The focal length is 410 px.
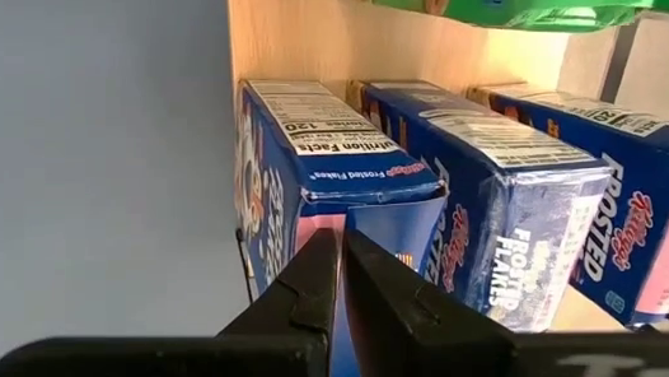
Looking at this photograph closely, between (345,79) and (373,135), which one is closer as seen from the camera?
(373,135)

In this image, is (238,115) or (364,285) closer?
(364,285)

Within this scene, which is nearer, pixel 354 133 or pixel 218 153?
pixel 354 133

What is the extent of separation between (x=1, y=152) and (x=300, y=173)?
0.673 ft

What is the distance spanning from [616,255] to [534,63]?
124 millimetres

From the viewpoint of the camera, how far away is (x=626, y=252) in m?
0.17

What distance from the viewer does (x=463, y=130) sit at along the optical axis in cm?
14.5

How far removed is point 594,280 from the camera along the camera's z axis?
18.3 centimetres

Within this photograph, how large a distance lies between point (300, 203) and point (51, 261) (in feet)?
0.75

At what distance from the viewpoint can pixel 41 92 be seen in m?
0.21

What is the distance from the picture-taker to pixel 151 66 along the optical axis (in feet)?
0.73

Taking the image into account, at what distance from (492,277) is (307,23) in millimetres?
140

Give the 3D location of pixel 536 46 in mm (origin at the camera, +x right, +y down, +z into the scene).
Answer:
(115, -81, 242)

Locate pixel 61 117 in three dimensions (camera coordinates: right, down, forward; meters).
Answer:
(-0.151, -0.039, 0.217)

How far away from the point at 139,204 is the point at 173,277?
0.199 ft

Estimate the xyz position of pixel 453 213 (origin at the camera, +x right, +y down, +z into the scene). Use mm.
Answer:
(39, 8, 139)

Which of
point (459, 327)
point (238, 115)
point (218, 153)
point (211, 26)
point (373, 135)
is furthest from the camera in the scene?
point (218, 153)

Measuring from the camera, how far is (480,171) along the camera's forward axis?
0.411 feet

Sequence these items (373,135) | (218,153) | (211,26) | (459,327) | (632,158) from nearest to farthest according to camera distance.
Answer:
(459,327) → (373,135) → (632,158) → (211,26) → (218,153)

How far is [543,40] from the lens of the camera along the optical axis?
9.51 inches

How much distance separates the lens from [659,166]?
0.498 feet

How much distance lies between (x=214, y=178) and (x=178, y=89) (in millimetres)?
60

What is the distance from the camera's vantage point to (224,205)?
27.2cm
